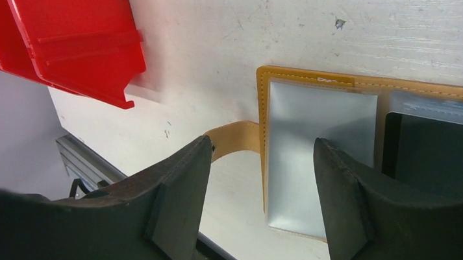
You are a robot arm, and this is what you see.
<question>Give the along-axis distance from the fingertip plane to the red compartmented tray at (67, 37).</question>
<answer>Something like 3.0 in.</answer>
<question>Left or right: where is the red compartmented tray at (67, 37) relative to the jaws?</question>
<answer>Left for the red compartmented tray at (67, 37).</answer>
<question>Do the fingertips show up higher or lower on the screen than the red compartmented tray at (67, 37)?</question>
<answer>In the camera image, the fingertips appear lower than the red compartmented tray at (67, 37).</answer>
